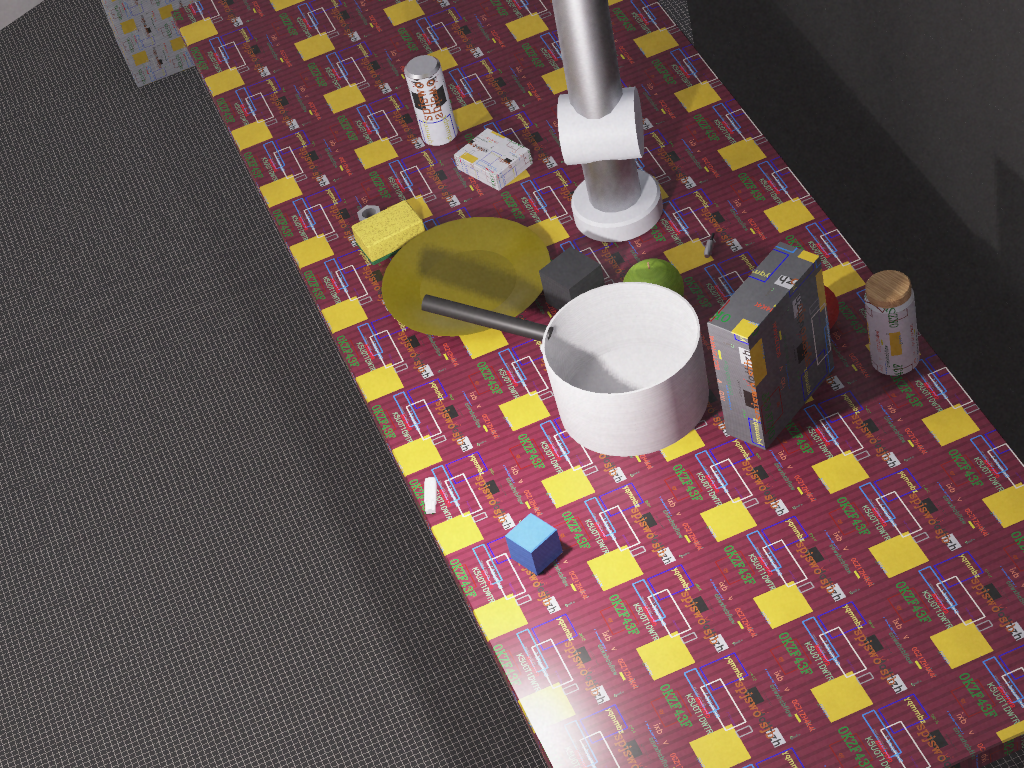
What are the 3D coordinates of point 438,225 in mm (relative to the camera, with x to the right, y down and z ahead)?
(-103, -222, 3337)

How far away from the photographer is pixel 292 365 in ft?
14.076

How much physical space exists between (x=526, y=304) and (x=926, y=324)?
783 mm

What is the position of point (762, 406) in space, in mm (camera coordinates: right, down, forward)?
(306, 28, 2911)

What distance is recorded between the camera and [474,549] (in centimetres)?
293.4

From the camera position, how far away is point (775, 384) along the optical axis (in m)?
2.918

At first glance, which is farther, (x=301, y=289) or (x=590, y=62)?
(x=301, y=289)

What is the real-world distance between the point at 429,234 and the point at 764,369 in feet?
2.114

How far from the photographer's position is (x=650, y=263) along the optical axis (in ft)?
10.250

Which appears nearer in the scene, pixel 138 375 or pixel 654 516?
pixel 654 516

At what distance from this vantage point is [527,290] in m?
3.222

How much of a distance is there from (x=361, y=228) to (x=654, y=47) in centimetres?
55.7

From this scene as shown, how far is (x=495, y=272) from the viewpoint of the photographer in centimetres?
327.2

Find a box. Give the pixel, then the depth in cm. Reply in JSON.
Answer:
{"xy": [493, 159], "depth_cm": 340.3}

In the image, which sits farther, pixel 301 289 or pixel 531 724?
pixel 301 289

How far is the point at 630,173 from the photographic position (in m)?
3.234

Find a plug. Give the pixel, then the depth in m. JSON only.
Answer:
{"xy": [430, 495], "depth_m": 2.992}

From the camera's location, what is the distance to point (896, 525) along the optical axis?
111.71 inches

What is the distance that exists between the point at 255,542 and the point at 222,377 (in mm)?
417
